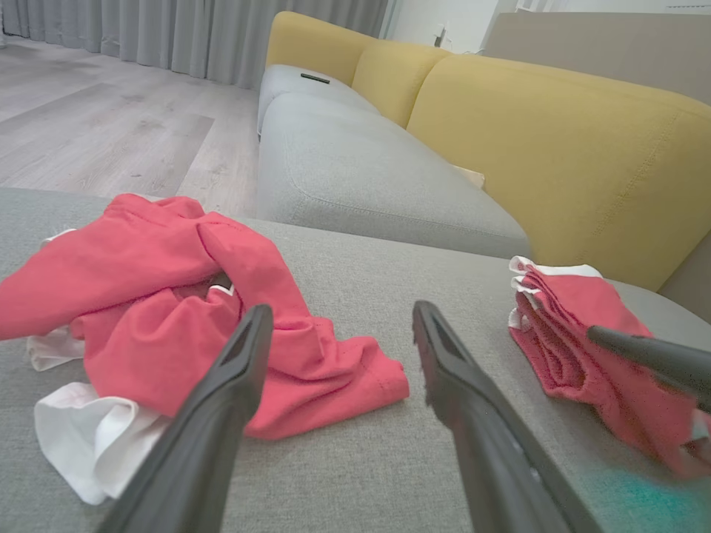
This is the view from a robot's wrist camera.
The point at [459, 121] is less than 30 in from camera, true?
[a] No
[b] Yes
[a]
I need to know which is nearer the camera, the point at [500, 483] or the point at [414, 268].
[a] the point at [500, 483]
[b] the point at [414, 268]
[a]
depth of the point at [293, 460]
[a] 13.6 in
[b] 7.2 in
[b]
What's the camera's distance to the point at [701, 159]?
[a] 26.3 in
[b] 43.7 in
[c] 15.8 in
[a]
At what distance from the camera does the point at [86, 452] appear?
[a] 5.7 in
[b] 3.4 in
[a]
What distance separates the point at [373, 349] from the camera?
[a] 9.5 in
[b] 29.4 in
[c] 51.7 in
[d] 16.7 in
[a]
